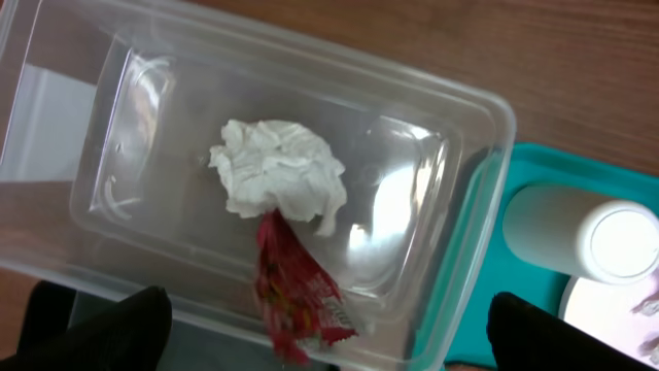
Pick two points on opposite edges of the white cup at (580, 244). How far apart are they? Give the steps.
Physical span ≈ 5.9 cm
Edges: (573, 274), (592, 193)
Span in the image = √((592 - 573)² + (274 - 193)²) = 83 px
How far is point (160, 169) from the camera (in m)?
0.305
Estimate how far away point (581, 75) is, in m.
0.298
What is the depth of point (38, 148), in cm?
24.3
